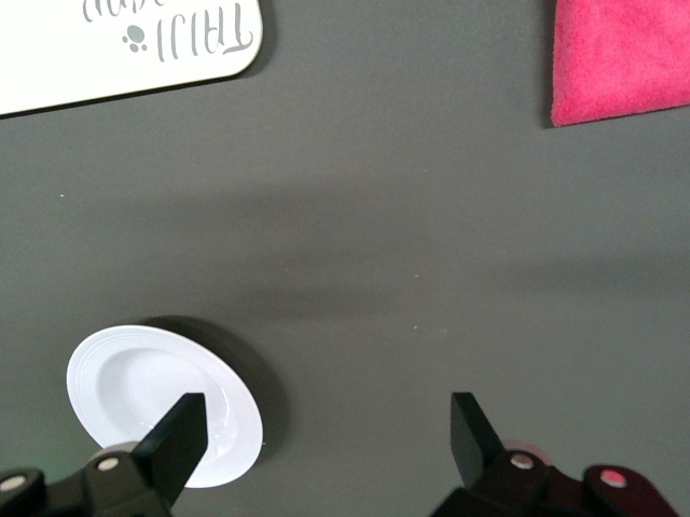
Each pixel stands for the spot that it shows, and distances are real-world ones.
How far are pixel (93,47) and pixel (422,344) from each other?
Around 37.6 cm

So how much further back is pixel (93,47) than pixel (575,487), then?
Around 22.9 cm

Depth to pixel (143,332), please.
Around 40.1 cm

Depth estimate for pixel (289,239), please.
Around 37.3 cm

